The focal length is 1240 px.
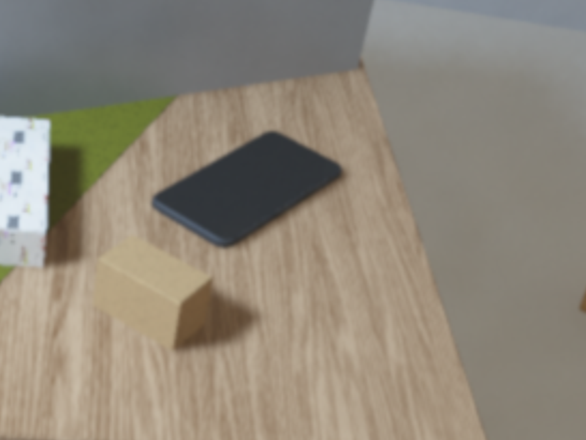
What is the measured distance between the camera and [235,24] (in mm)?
1019

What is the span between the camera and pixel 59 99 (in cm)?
96.9

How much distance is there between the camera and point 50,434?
696 millimetres

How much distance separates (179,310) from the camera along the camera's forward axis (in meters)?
0.75

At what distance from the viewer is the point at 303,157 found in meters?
0.97

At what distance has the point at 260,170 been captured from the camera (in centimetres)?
94.6

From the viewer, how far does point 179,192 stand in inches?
35.56

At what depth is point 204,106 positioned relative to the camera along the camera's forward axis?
1.03 m
